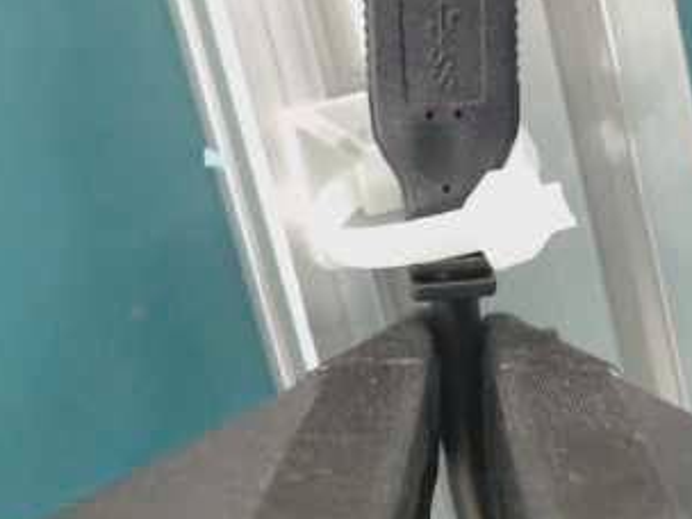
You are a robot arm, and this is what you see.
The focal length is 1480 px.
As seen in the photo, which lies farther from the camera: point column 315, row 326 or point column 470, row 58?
point column 315, row 326
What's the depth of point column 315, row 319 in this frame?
0.191 m
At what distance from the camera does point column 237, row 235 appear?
0.211 m
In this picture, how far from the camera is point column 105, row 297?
0.208 m
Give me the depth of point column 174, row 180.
0.208 m
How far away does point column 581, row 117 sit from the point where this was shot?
0.197 m
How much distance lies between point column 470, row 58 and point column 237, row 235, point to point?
0.067 m
